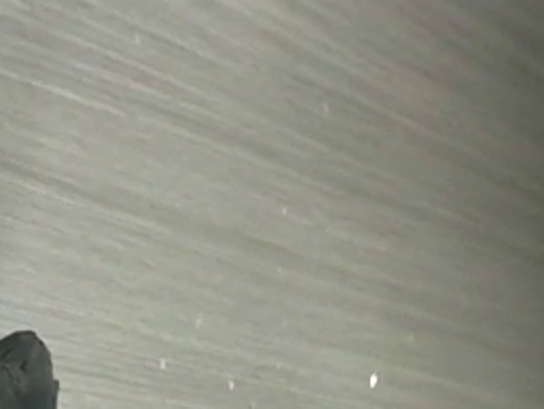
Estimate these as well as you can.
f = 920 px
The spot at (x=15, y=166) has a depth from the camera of 13.3in.
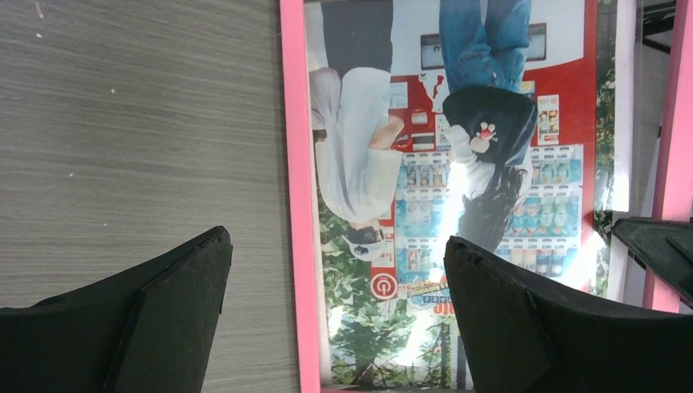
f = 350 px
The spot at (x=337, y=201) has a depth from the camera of 13.7in.
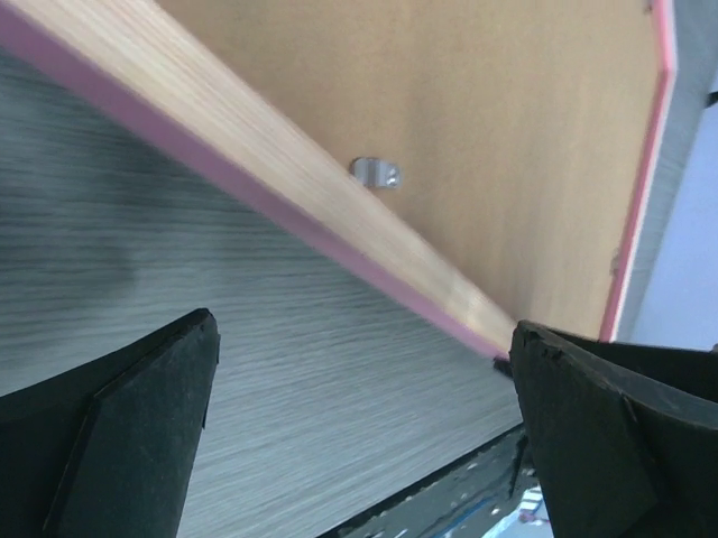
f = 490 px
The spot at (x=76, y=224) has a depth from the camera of 5.7in.
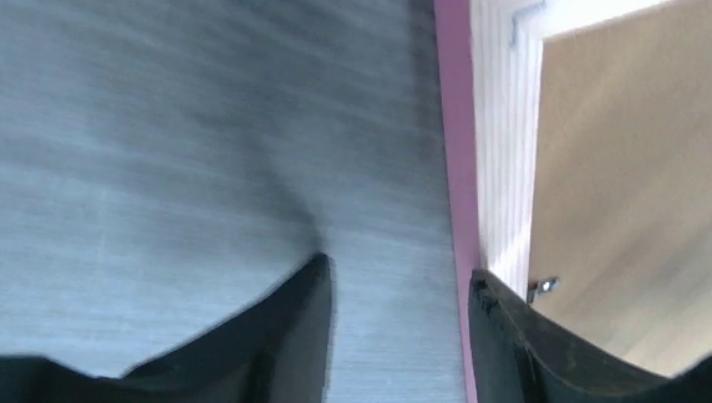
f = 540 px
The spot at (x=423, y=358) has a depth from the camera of 8.2in.
